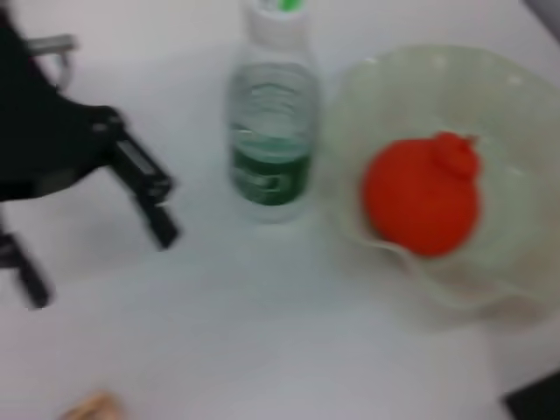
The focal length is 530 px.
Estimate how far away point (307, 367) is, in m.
0.343
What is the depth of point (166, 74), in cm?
45.6
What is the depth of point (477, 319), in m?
0.371
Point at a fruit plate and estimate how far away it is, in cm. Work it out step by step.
Location: (413, 92)
Edges: (441, 45), (441, 301)
Apparent size = 301 − 45 = 256 px
Actual size ≈ 20.1 cm
Distance from the camera = focal length × actual size / apparent size = 530 × 20.1 / 256 = 41.6 cm
